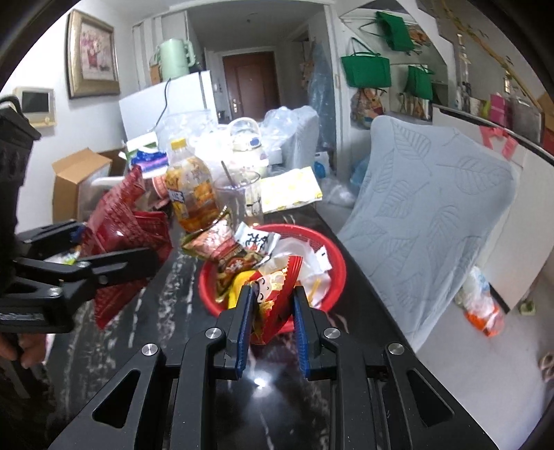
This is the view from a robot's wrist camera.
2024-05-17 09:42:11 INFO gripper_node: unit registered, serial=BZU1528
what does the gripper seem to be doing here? It seems to be picking up or placing a shiny snack packet at the basket on the table.
Camera distance of the red basket near 337,273? Use centimetres. Roughly 23.4 cm
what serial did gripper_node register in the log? The registered serial is BZU1528.
Which one is less deep in the scene, pixel 180,348 or the pale blue leaf-pattern cover near 432,214? Pixel 180,348
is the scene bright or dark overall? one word Bright
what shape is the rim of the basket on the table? Round, roughly circular
